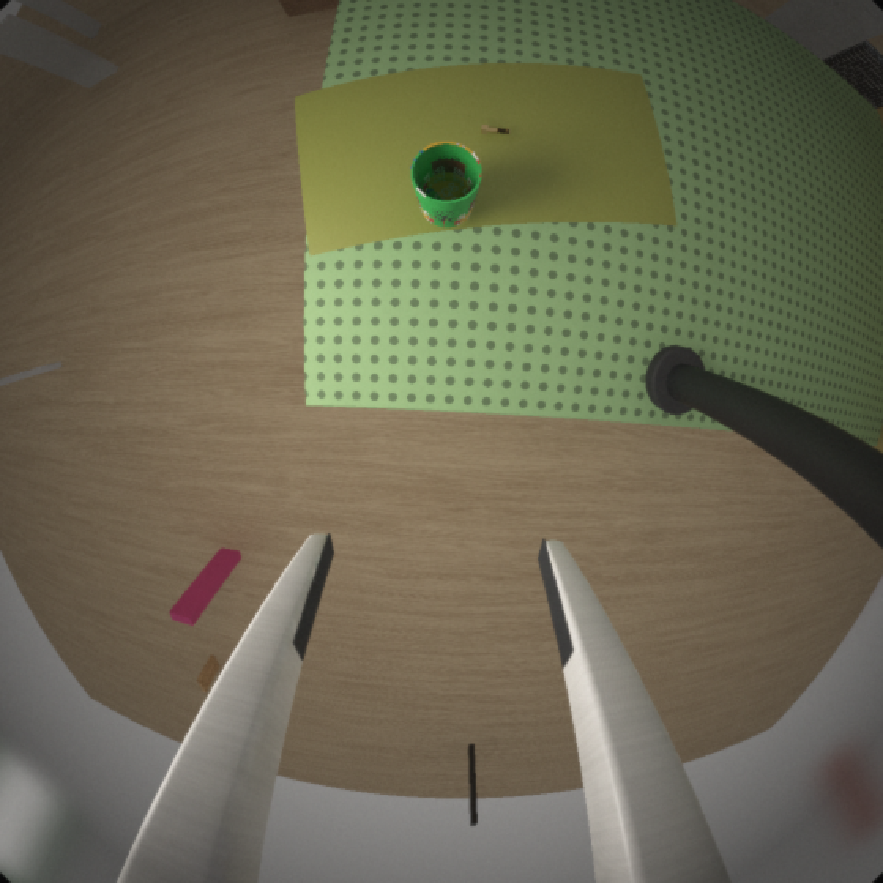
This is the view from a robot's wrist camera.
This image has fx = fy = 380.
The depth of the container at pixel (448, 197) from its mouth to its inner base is 104 mm.
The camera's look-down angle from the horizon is 71°.
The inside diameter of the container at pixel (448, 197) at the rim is 58 mm.
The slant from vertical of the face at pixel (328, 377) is 90°.
